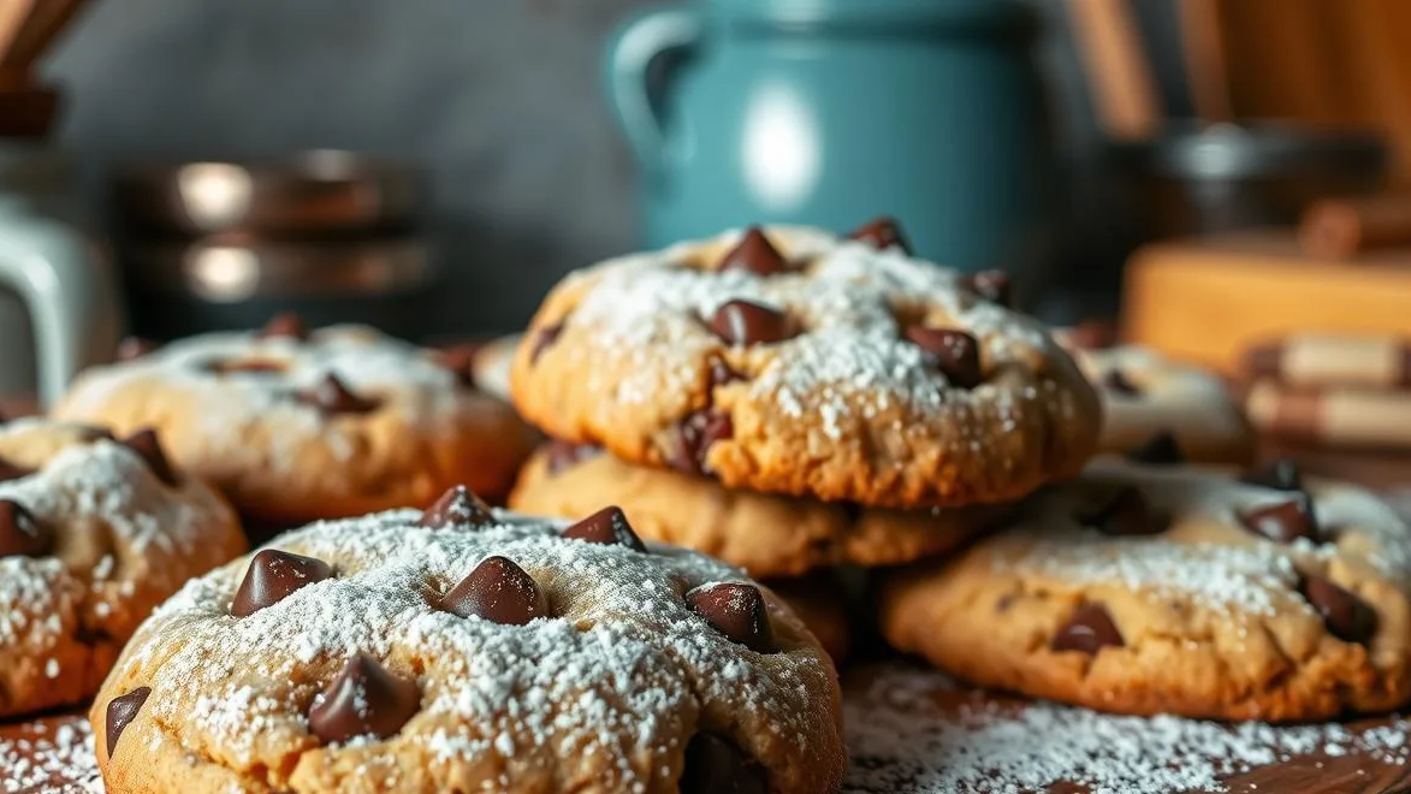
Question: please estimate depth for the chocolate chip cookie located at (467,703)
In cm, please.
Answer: 27.6 centimeters.

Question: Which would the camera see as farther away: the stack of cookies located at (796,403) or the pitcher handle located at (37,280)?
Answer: I think the pitcher handle.

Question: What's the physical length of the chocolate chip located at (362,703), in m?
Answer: close to 0.013 meters

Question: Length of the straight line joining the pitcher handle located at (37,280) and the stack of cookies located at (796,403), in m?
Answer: roughly 0.184 meters

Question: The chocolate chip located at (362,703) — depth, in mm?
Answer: About 274 millimeters from the camera.

